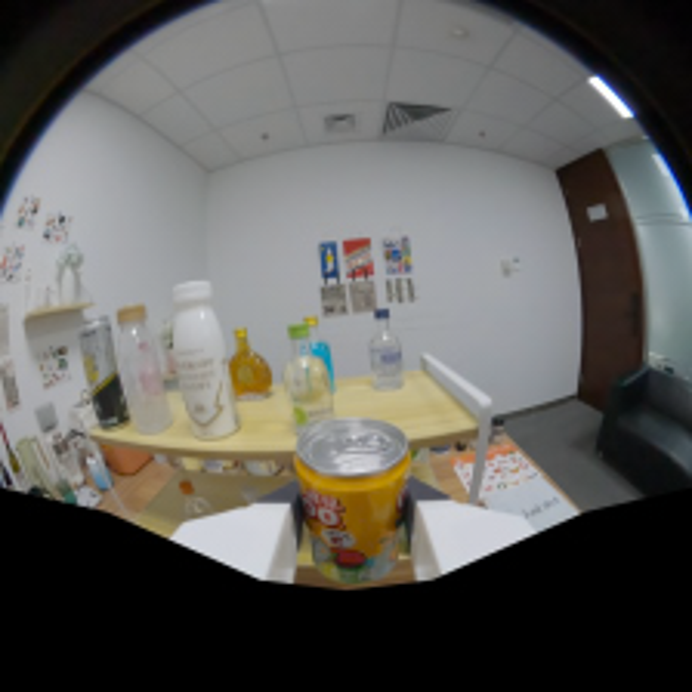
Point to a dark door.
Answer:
(600,264)

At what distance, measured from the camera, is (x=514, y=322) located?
201.3 cm

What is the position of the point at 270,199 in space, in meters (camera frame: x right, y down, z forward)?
(-0.612, -1.201, 1.882)

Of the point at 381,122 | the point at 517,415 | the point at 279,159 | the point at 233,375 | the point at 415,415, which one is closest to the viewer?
the point at 415,415

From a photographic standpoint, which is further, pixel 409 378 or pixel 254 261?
pixel 254 261

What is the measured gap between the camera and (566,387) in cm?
211.0

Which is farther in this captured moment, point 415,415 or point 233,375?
point 233,375

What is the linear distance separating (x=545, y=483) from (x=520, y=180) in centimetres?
264.9

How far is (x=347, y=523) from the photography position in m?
0.088

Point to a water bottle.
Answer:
(387, 356)

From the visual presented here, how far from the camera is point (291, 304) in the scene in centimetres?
201.5

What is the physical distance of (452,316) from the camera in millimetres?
2015

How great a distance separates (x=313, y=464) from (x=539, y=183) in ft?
10.145

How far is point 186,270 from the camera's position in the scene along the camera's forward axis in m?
1.659

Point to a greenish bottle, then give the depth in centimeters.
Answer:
[307,372], 21.7 centimeters

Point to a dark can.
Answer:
[103, 372]

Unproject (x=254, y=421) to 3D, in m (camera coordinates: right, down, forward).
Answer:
(-0.096, 0.078, 0.266)

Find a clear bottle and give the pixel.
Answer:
[143,369]

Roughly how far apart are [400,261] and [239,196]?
1442mm

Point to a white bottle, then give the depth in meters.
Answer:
[202,362], 0.213 meters

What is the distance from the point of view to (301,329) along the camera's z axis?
219 millimetres

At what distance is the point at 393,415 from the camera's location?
0.252 m

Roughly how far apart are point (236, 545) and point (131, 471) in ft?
3.006
